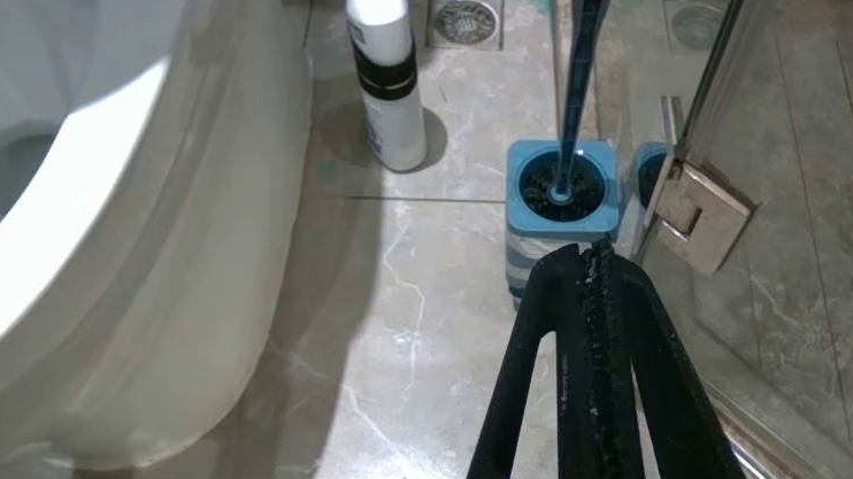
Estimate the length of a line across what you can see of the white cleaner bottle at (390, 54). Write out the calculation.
True size: about 5.5 cm
Opposite edges: (356, 60), (413, 51)
Size in the image = sqrt((413 - 356)^2 + (60 - 51)^2) = 58 px
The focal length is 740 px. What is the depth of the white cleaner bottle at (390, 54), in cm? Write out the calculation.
Distance from the camera = focal length * true size / size in the image = 740 * 5.5 / 58 = 70.2 cm
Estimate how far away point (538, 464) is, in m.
0.656
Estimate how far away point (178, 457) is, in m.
0.694
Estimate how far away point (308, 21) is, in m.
0.917
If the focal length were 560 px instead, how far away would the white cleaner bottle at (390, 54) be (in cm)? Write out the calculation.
Distance from the camera = focal length * true size / size in the image = 560 * 5.5 / 58 = 53.1 cm
